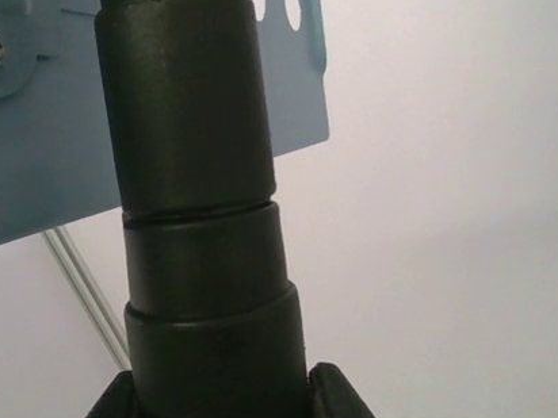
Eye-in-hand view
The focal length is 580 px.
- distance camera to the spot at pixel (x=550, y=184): 53 cm
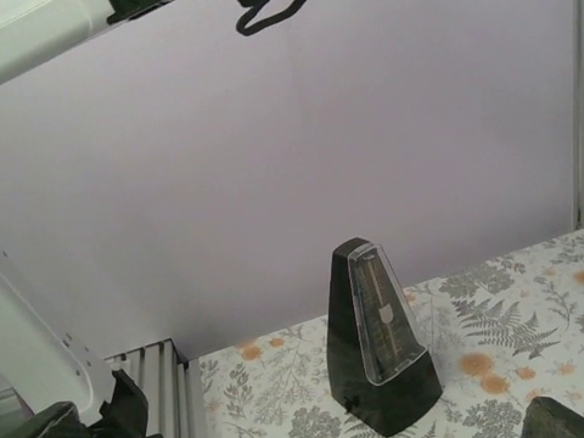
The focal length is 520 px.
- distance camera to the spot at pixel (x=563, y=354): 59 cm
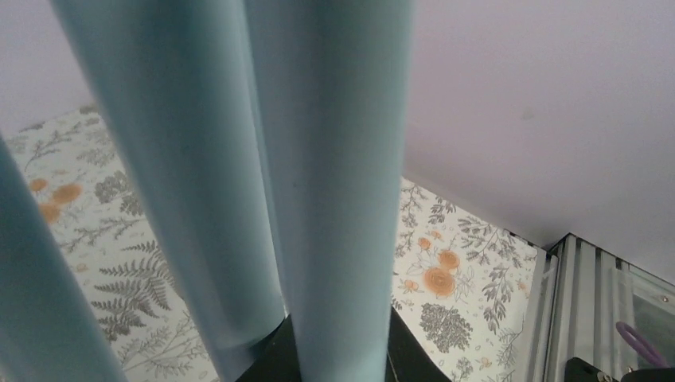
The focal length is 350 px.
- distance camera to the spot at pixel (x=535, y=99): 46 cm
